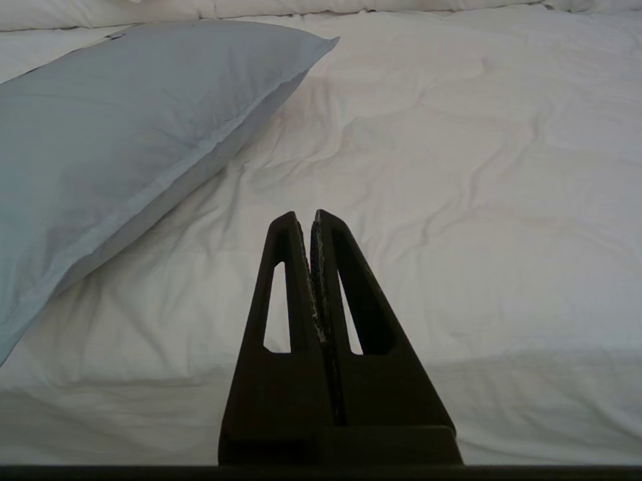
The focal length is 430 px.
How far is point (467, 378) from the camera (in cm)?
40.6
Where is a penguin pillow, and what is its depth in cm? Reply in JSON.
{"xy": [70, 153], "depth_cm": 35.7}
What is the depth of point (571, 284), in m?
0.433
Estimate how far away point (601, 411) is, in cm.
42.3
